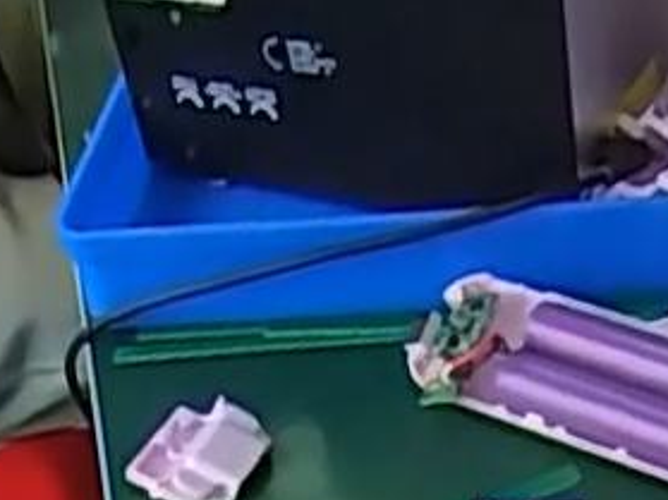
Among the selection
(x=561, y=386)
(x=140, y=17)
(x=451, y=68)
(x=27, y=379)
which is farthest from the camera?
(x=27, y=379)

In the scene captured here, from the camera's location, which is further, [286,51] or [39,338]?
[39,338]

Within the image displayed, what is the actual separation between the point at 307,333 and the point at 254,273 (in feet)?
0.094

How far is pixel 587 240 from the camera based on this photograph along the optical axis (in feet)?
1.586

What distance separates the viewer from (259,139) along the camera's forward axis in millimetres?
552

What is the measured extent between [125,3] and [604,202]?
0.597ft

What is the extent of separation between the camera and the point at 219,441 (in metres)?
0.460

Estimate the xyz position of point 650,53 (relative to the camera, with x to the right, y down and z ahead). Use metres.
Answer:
(0.108, -0.067, 0.520)

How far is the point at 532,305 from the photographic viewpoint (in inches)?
18.32

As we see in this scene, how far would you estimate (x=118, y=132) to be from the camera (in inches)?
23.63

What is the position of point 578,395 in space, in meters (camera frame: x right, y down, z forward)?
(0.070, 0.042, 0.443)

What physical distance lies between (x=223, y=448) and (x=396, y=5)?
0.483 feet

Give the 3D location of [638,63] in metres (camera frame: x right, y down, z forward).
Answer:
(0.103, -0.063, 0.512)

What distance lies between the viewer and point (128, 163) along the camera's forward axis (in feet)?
1.955

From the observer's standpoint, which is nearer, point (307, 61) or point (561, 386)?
point (561, 386)

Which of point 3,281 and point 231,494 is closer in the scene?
point 231,494

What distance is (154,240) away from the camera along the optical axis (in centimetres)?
49.4

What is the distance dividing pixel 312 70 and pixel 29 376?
13.92 inches

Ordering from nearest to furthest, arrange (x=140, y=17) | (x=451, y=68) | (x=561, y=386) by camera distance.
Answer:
1. (x=561, y=386)
2. (x=451, y=68)
3. (x=140, y=17)

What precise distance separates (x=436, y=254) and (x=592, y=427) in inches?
3.05

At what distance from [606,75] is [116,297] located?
0.573ft

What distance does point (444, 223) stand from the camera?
1.573 feet

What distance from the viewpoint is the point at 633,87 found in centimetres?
51.3
